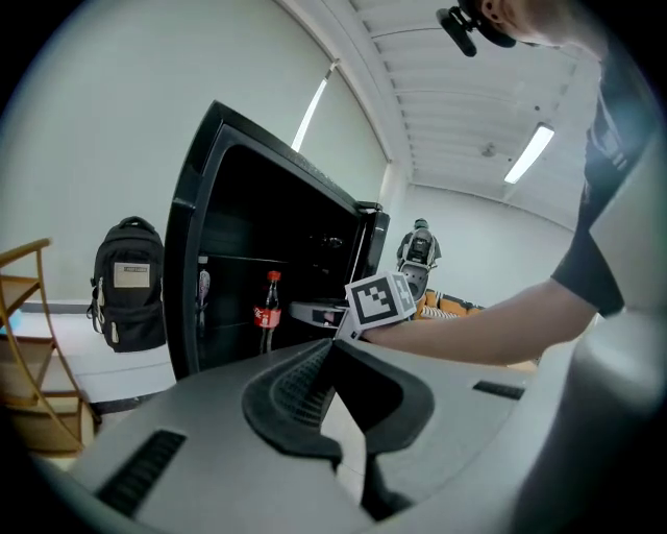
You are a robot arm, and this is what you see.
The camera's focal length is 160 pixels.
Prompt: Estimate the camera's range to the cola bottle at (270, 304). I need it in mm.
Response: 348 mm

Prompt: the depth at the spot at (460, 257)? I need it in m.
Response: 2.659 m

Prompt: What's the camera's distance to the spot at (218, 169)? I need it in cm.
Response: 12.8 cm

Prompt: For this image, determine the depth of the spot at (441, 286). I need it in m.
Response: 2.816 m

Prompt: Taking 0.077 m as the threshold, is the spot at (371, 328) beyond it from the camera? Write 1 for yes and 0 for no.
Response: 1

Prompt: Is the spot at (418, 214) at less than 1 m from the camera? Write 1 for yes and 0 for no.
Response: 0

